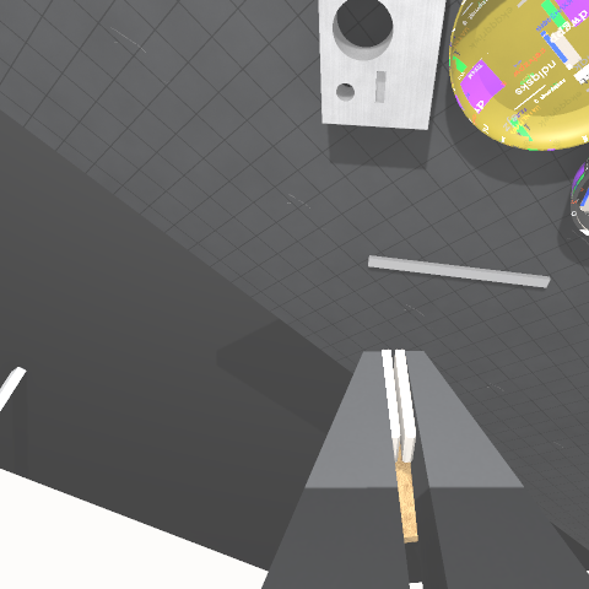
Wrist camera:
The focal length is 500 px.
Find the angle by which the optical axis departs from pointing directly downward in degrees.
49 degrees

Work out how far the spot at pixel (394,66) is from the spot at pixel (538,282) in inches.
10.4 in

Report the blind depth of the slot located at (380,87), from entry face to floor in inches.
0.2 in

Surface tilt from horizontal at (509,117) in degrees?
26 degrees

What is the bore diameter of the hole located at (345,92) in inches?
0.5 in

